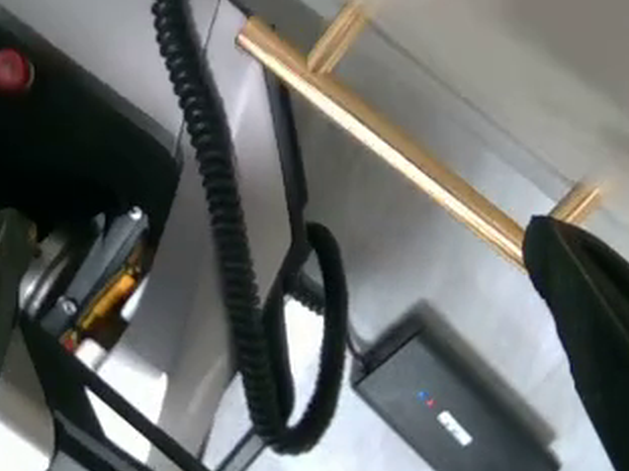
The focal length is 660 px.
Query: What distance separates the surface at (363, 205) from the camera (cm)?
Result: Approximately 67.9 cm.
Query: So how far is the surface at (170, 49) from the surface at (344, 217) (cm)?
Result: Approximately 32.5 cm.
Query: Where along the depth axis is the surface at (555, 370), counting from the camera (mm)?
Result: Approximately 710 mm.
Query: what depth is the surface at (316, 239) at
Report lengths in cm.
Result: Approximately 62.6 cm.
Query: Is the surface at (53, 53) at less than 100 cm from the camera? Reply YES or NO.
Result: YES.
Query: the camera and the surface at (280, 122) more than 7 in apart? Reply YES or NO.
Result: YES.
